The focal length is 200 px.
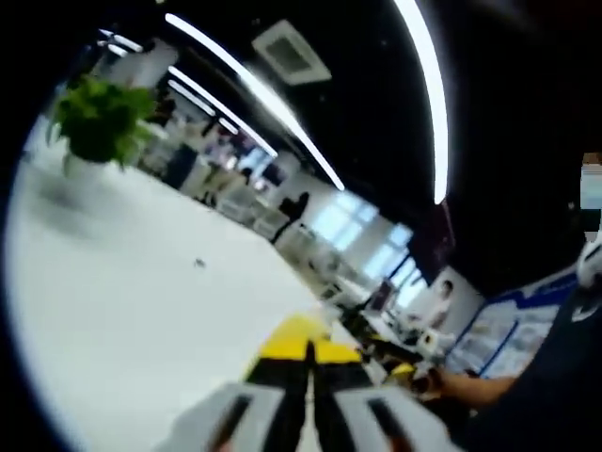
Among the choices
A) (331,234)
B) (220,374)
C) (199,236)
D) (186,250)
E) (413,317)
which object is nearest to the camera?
(220,374)

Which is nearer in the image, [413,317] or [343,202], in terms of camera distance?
[413,317]

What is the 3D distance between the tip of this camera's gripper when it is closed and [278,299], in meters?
0.633

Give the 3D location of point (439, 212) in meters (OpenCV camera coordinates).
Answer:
(0.669, -0.173, 0.857)

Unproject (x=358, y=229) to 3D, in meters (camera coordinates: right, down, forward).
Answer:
(1.230, -0.420, 4.969)

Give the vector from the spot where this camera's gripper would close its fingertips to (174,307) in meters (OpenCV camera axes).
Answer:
(-0.277, 0.076, 0.193)

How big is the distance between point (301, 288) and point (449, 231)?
944 mm

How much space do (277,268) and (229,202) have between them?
1850mm

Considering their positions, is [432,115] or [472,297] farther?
[472,297]

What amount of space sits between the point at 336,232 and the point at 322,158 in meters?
1.936

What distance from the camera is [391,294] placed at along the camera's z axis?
1189mm

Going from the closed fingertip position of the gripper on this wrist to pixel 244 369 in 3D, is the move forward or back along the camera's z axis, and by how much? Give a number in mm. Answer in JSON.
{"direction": "forward", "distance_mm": 194}

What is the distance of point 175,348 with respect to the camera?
9.51 inches

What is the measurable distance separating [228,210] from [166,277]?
2.366 metres

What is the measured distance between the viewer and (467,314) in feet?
10.445

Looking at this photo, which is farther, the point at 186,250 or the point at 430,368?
the point at 186,250

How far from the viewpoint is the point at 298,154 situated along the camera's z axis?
572.0 cm

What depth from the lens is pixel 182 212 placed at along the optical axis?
700mm

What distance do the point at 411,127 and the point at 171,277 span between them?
115.24 inches

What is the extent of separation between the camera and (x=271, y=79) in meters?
2.671

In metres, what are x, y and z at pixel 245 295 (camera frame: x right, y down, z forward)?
(-0.207, 0.155, 0.579)

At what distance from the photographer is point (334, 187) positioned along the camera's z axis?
5.618 metres

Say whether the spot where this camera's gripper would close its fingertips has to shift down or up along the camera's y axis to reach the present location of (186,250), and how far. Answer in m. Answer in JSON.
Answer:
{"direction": "up", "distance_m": 0.034}

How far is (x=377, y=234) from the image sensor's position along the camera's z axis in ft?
15.556

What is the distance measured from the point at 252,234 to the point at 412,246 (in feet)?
3.135

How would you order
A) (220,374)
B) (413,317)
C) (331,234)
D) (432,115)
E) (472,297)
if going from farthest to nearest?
(331,234), (472,297), (413,317), (432,115), (220,374)

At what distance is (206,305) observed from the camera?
1.320 feet
